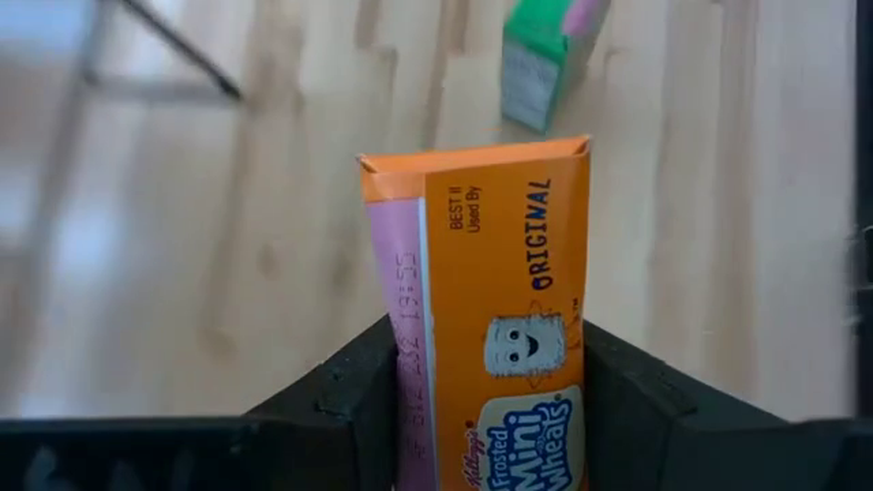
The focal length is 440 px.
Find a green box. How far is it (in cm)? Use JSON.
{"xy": [547, 55], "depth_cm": 25.1}
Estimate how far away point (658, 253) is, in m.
0.337
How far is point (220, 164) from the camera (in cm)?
39.1
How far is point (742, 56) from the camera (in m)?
0.352
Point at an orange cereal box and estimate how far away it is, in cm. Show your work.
Location: (478, 210)
Edge pixels: (394, 329), (580, 313)
Size in pixels = sqrt((580 - 394)^2 + (329 - 313)^2) = 187 px
Actual size: about 3.2 cm
Distance = focal length * actual size / size in pixels = 440 * 3.2 / 187 = 7.5 cm
